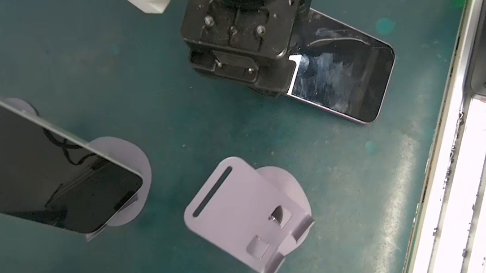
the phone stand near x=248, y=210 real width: 8 centimeters
